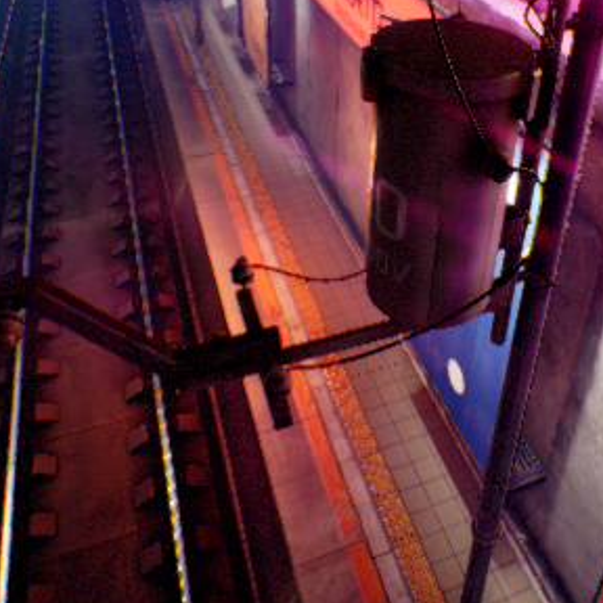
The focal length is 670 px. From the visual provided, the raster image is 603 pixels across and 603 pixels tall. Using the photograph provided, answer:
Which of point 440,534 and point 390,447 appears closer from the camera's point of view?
point 440,534

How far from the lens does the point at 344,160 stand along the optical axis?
13.4 metres

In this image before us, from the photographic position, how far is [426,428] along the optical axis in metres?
10.3

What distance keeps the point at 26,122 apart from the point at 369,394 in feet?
46.8

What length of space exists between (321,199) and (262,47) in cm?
422

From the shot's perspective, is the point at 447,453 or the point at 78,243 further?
the point at 78,243

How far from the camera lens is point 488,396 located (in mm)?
7524

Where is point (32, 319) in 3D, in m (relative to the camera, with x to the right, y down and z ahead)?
(-4.77, 0.12, 14.06)

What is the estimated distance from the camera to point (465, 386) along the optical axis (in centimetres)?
810

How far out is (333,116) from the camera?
13506mm

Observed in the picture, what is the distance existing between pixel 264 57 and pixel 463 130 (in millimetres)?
13738

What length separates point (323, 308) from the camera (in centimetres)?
1228

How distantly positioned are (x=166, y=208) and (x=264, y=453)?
8607 millimetres

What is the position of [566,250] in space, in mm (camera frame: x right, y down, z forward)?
(2666, -495, 6441)

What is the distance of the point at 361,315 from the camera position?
12116 millimetres

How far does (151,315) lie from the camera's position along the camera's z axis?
1367 centimetres

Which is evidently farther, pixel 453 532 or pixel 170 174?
pixel 170 174

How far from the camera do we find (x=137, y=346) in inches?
153

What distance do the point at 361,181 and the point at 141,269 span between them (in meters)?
4.92

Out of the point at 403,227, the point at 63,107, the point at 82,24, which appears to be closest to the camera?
the point at 403,227

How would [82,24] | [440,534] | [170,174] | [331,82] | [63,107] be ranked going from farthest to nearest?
[82,24] > [63,107] > [170,174] > [331,82] > [440,534]

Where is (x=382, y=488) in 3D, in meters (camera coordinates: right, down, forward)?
(1.17, 2.41, 9.68)

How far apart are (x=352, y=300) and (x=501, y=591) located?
17.5 feet
